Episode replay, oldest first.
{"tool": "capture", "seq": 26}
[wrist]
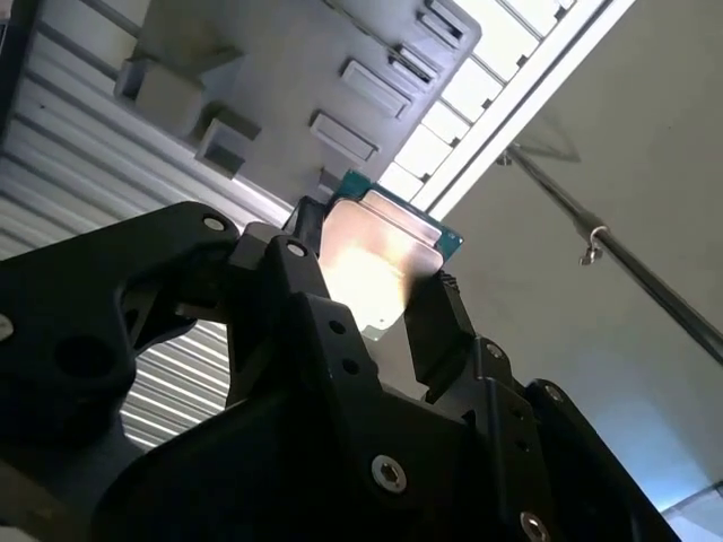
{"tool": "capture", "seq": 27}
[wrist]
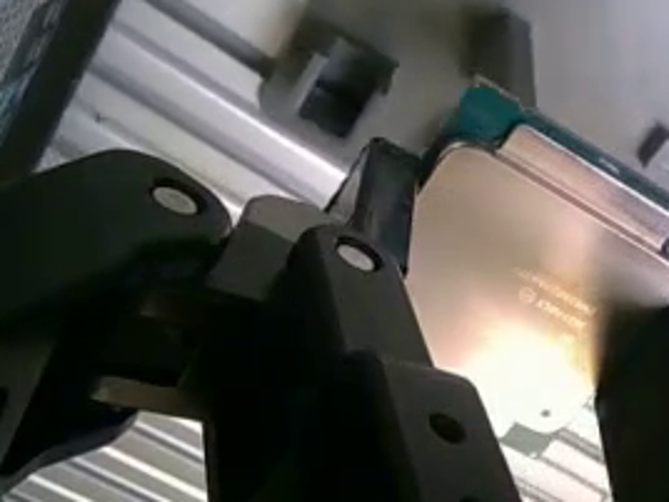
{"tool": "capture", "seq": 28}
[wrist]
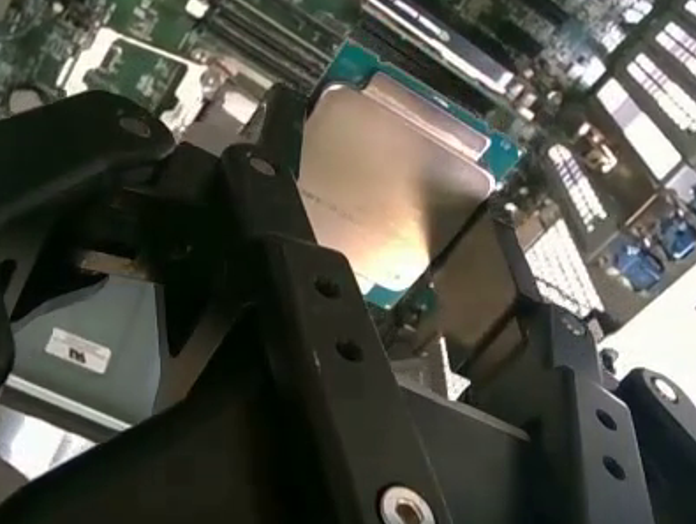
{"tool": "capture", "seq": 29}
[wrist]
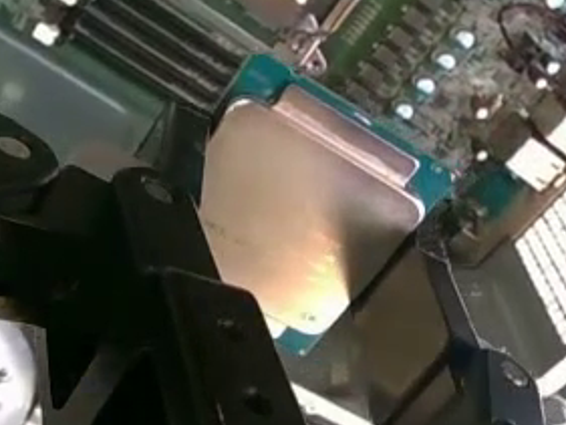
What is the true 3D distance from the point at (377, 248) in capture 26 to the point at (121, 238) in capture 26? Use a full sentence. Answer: The Euclidean distance from the point at (377, 248) in capture 26 to the point at (121, 238) in capture 26 measures 0.078 meters.
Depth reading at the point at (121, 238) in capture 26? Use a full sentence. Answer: The estimated depth of the point at (121, 238) in capture 26 from the camera is 0.085 meters.
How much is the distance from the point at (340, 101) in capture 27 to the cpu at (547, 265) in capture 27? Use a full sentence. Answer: The point at (340, 101) in capture 27 and the cpu at (547, 265) in capture 27 are 0.257 meters apart.
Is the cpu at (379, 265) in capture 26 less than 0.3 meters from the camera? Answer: Yes.
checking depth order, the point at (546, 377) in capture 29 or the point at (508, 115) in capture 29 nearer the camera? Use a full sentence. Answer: Measured from the camera, the closer of the point at (546, 377) in capture 29 and the point at (508, 115) in capture 29 is the point at (546, 377) in capture 29.
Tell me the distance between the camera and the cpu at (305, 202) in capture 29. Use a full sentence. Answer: The estimated depth of the cpu at (305, 202) in capture 29 from the camera is 0.144 meters.
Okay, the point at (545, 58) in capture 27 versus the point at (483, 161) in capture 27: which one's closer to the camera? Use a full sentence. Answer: Out of the point at (545, 58) in capture 27 and the point at (483, 161) in capture 27, closest to the camera is the point at (483, 161) in capture 27.
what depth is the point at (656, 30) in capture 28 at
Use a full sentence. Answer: The distance from the camera to the point at (656, 30) in capture 28 is 0.354 meters.
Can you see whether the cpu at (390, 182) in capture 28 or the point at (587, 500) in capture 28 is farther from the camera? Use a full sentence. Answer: Looking at the cpu at (390, 182) in capture 28 and the point at (587, 500) in capture 28, the one further back is the cpu at (390, 182) in capture 28.
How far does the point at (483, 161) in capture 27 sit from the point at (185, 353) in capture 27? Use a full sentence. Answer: The point at (185, 353) in capture 27 and the point at (483, 161) in capture 27 sit about 0.050 meters from each other.
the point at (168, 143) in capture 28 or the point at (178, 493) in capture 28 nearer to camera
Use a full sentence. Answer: The point at (168, 143) in capture 28 and the point at (178, 493) in capture 28 differ in depth, and the closer of them is the point at (178, 493) in capture 28.
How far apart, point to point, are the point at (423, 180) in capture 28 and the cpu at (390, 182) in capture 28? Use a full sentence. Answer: The segment joining the point at (423, 180) in capture 28 and the cpu at (390, 182) in capture 28 has a length of 0.007 meters.
